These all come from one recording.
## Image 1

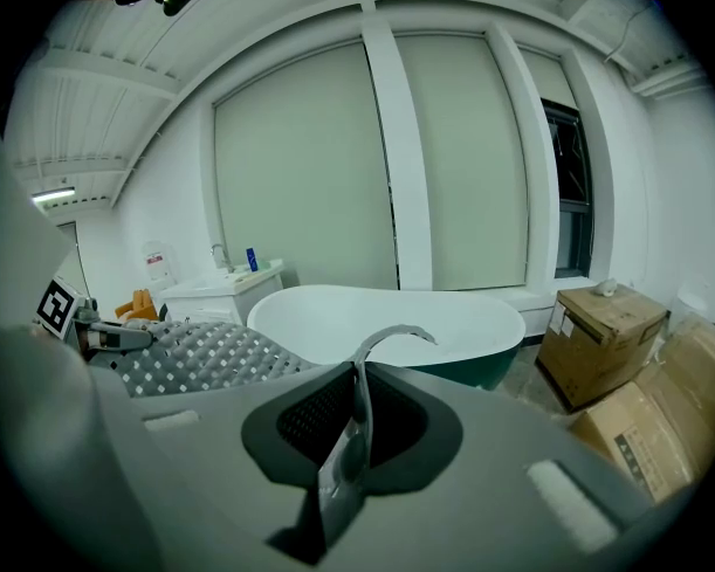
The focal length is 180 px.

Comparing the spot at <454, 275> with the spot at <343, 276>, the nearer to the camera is the spot at <454, 275>.
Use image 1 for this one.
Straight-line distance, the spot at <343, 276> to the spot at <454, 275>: 76cm.
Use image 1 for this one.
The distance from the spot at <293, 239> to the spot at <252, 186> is 54cm.
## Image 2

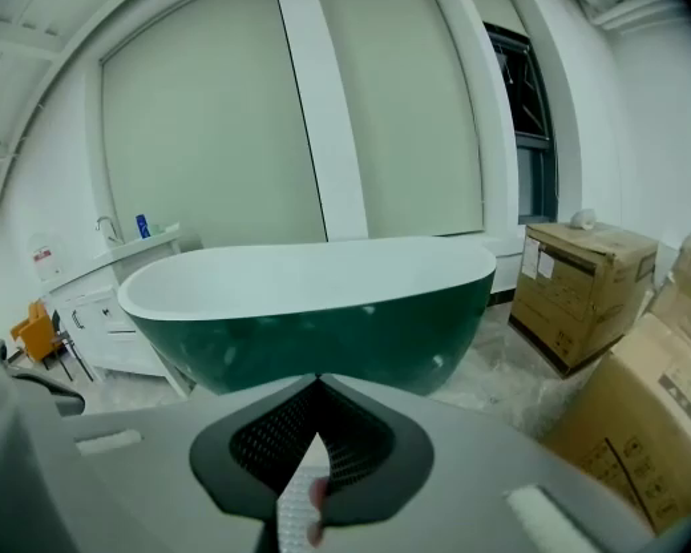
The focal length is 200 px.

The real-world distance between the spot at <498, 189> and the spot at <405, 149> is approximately 57cm.
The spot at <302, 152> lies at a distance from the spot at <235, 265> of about 69cm.
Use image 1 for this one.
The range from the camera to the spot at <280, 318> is 84cm.
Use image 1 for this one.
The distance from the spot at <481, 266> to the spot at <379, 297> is 73cm.
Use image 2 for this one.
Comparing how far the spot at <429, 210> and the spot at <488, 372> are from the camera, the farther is the spot at <429, 210>.
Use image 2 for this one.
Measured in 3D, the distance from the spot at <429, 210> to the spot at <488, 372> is 89cm.
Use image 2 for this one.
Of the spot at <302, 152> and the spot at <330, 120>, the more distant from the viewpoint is the spot at <302, 152>.
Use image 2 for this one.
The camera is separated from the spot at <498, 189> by 95cm.
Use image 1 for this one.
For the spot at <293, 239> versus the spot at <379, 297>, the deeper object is the spot at <293, 239>.
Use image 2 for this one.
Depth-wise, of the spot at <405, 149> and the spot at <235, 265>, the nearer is the spot at <235, 265>.
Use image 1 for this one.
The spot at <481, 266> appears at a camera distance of 102cm.
